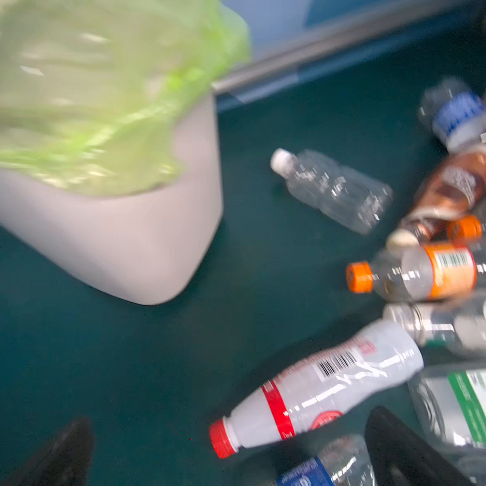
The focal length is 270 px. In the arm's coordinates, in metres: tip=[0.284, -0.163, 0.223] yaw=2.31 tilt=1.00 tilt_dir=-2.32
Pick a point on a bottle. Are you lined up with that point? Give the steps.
Bottle: at (348, 195)
Where the gripper would land, going straight down: (246, 427)
Error right in the picture ≈ 0.139 m
Error up in the picture ≈ 0.234 m
Picture right, in the arm's axes = (cos(yaw), sin(yaw)) = (cos(2.31), sin(2.31)) = (-0.674, 0.739)
Picture up, in the arm's axes = (-sin(yaw), cos(yaw)) = (-0.739, -0.674)
Move = error right · picture right + error up · picture up = 0.139 · (-0.674, 0.739) + 0.234 · (-0.739, -0.674) = (-0.267, -0.055) m
Target = tip + move = (0.284, -0.163) + (-0.267, -0.055) = (0.017, -0.218) m
Length of the move = √((-0.267)² + (-0.055)²) = 0.273 m
Lined up (within 0.02 m)? 0.273 ≥ 0.02, so no
